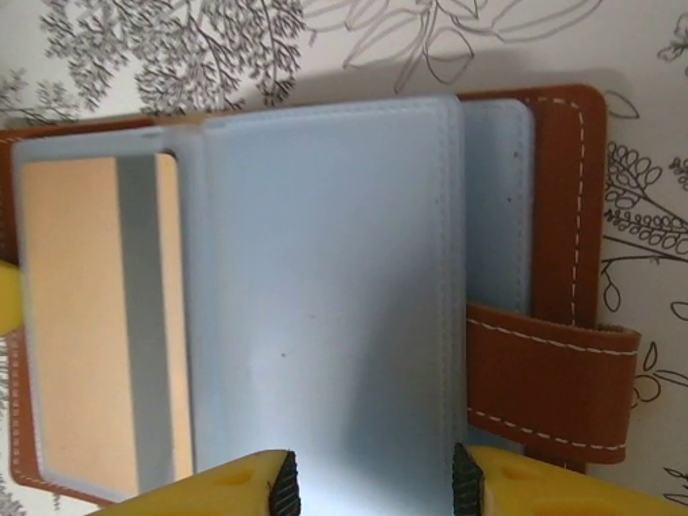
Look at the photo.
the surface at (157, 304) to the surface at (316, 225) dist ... 4.9cm
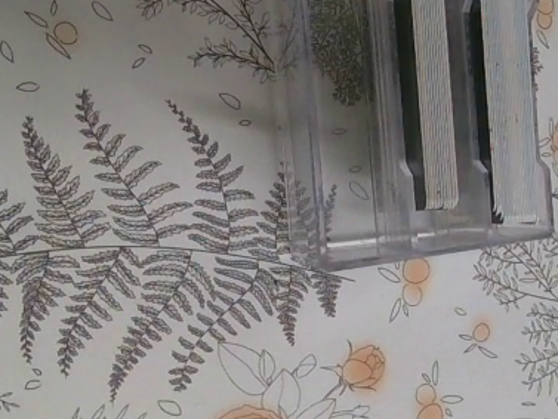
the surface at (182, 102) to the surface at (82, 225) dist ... 5.5cm
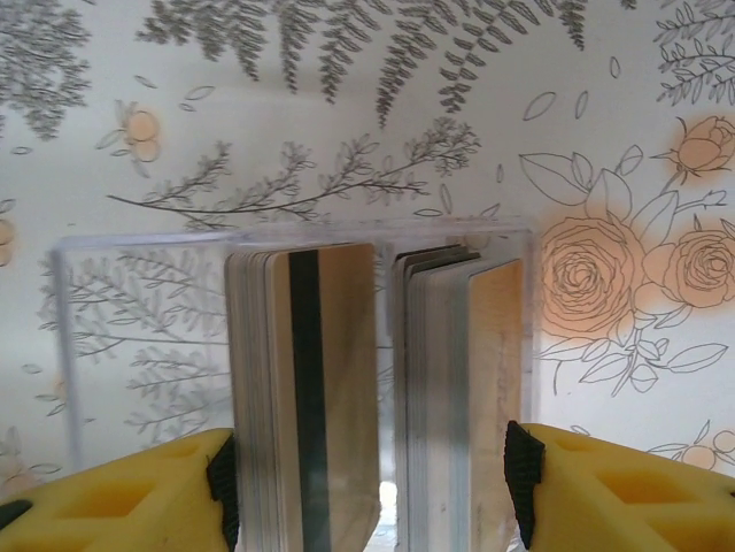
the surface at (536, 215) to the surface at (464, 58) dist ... 5.6cm
